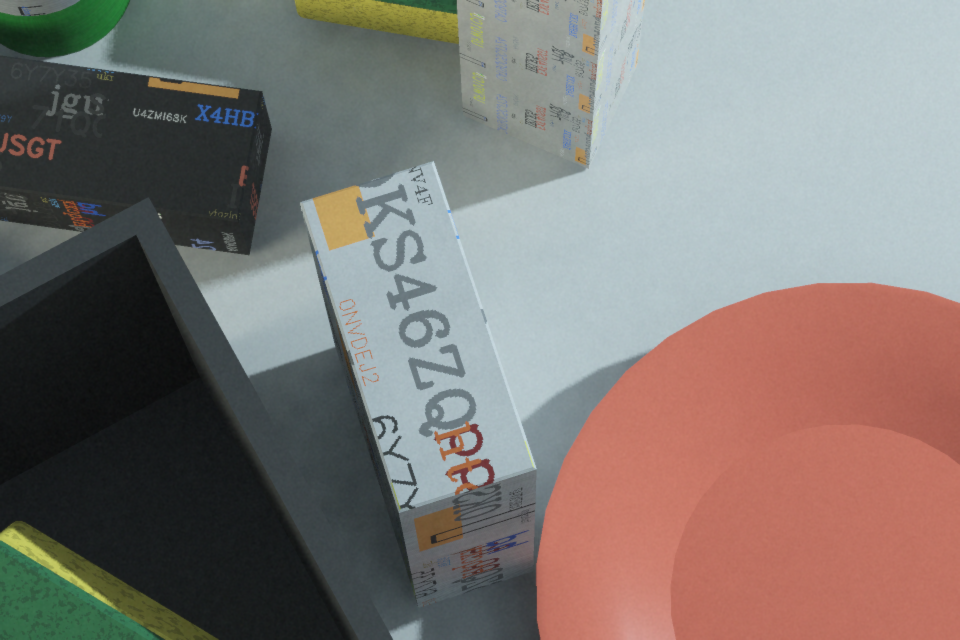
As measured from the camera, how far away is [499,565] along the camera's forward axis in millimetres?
905

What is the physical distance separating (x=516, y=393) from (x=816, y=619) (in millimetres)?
127

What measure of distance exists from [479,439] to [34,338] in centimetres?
14.2

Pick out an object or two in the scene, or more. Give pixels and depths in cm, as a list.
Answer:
- box (425, 382): 78.5 cm

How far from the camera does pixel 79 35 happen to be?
0.97 meters

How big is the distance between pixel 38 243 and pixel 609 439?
0.693 feet

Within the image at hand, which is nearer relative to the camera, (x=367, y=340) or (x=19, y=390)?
(x=367, y=340)

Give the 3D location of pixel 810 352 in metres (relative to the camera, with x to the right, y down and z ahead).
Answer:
(0.111, 0.011, 0.941)

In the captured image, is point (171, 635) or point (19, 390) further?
point (19, 390)

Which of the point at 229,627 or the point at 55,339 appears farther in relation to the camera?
the point at 229,627

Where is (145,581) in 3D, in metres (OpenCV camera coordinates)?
(-0.112, 0.088, 0.934)

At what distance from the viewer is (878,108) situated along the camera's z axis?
3.208ft

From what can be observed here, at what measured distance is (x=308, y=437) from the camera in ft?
3.11

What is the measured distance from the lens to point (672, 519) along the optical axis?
93.4cm

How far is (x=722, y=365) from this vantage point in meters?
0.94

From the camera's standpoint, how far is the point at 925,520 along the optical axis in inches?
36.81

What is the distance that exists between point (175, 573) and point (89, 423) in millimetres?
58

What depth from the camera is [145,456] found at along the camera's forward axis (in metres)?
0.94
